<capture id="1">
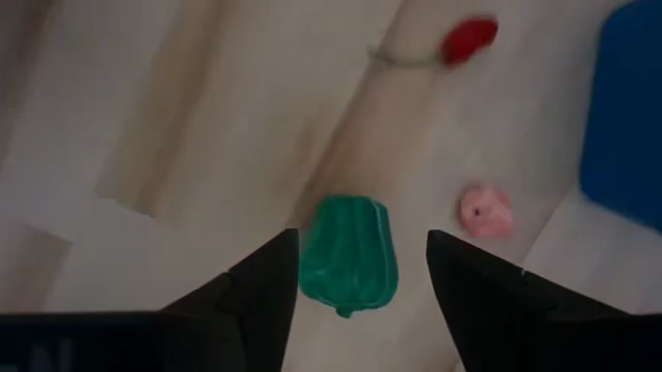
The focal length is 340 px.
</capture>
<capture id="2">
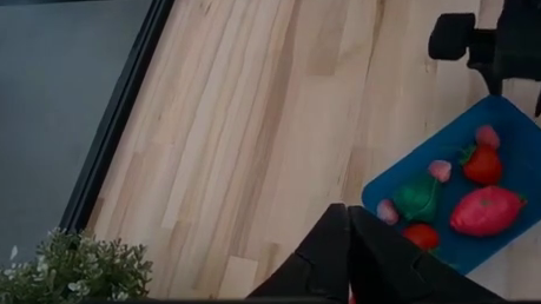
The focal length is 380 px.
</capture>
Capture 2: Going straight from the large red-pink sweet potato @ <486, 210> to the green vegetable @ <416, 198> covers 6.9 centimetres.
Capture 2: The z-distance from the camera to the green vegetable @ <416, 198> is 39.1 centimetres.
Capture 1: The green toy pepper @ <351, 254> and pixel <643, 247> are 20.2 centimetres apart.
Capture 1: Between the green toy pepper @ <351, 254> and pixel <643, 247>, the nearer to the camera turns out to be the green toy pepper @ <351, 254>.
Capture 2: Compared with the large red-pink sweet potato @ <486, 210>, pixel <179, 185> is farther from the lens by 21.1 centimetres.
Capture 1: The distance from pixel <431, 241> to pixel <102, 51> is 16.8 centimetres.
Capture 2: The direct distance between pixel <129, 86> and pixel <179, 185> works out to 22.5 centimetres.
